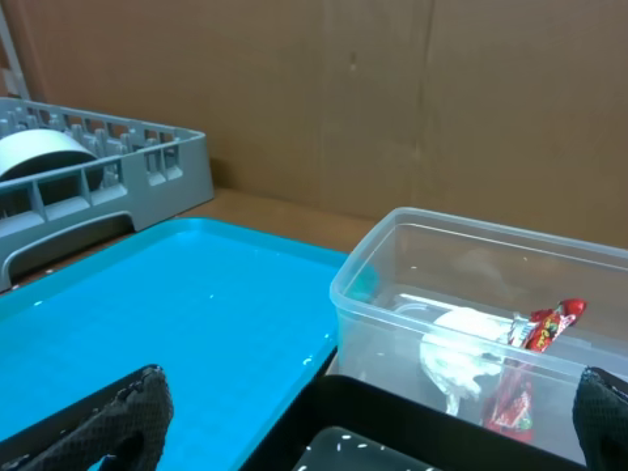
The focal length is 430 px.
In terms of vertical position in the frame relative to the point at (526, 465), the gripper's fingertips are further up.
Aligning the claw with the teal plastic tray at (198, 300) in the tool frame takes 0.178 m left and 0.170 m down.
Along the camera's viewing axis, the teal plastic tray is 0.433 m out.
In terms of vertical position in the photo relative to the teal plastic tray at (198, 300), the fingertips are further down.
